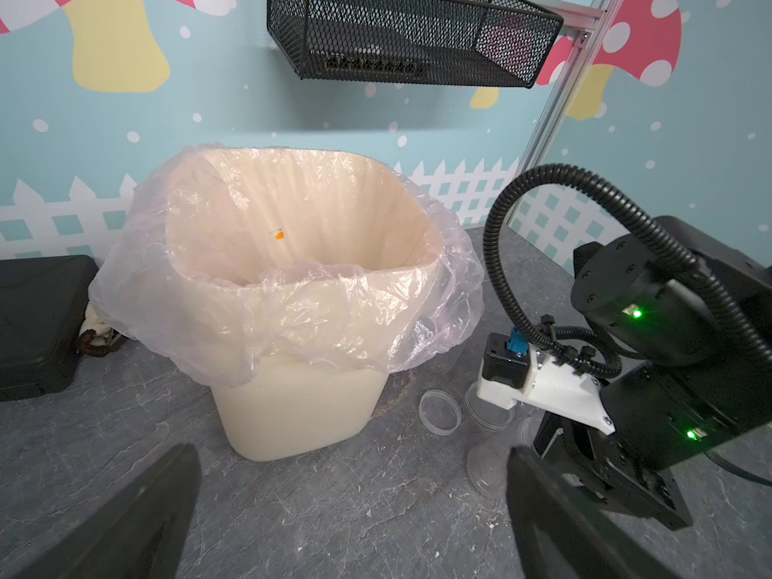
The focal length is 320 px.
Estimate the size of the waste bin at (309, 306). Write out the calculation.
Real size ~ 24.6 cm
Edge pixels: (170, 159), (388, 374)
Size in the image = sqrt((388 - 170)**2 + (374 - 159)**2) = 306 px
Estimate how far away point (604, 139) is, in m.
0.69
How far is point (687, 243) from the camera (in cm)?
17.3
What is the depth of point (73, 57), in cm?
38.2
